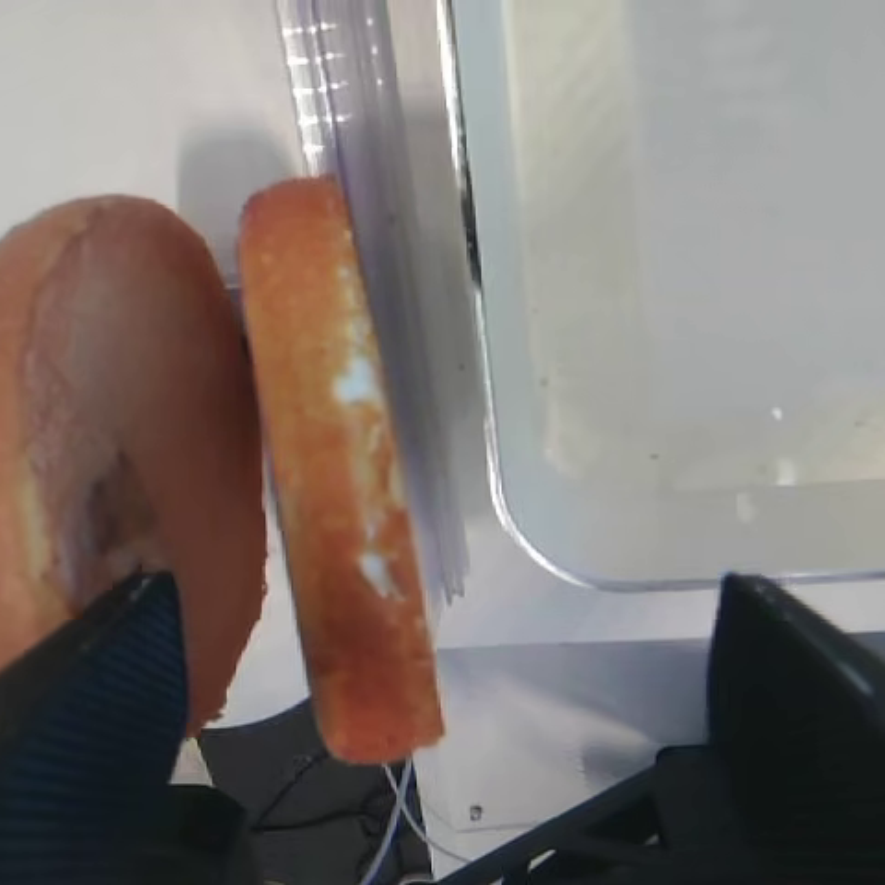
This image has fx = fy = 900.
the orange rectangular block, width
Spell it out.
sixteen millimetres

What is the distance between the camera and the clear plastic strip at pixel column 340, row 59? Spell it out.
one hundred eighty-one millimetres

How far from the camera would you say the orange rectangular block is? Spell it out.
one hundred thirteen millimetres

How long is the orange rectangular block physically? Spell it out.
eighty-three millimetres

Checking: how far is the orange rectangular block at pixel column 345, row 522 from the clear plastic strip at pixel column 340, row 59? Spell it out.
one hundred eight millimetres

